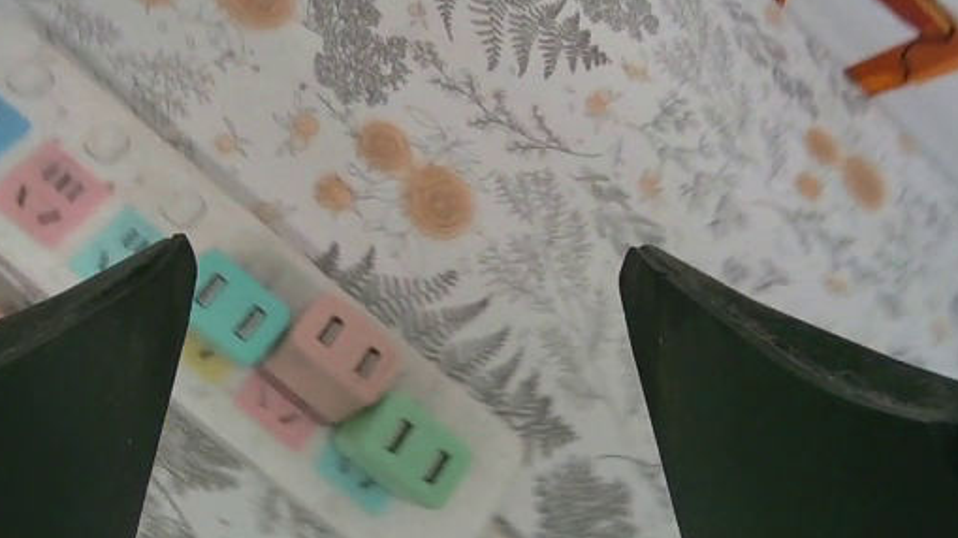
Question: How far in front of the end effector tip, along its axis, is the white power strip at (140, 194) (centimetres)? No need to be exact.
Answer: 11cm

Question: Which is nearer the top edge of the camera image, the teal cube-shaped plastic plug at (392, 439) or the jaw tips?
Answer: the jaw tips

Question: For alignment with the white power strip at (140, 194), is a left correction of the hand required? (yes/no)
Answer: yes

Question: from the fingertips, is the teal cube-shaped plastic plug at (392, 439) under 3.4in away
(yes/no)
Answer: no

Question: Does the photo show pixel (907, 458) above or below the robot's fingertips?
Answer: below

